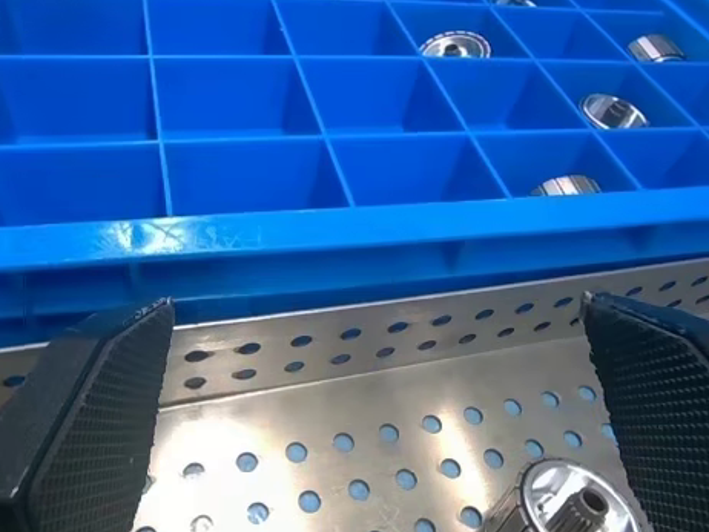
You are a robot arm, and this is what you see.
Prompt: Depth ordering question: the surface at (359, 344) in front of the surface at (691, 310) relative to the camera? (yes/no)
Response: Yes.

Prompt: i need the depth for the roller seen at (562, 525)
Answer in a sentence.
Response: From the viewpoint of this photo, the roller seen at (562, 525) is 160 millimeters away.

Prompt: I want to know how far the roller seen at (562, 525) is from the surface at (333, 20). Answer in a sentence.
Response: From the roller seen at (562, 525) to the surface at (333, 20) it is 234 millimeters.

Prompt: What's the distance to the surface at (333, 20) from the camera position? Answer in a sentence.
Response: From where the picture was taken, the surface at (333, 20) is about 289 millimeters away.

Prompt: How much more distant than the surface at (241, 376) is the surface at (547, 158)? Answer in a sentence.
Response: Relative to the camera, the surface at (547, 158) is deeper than the surface at (241, 376) by 74 millimeters.

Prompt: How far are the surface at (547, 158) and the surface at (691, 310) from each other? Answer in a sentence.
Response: The surface at (691, 310) lies at a distance from the surface at (547, 158) of about 84 millimeters.

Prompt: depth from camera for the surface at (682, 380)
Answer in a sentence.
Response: The surface at (682, 380) lies at roughly 80 millimeters from the camera.

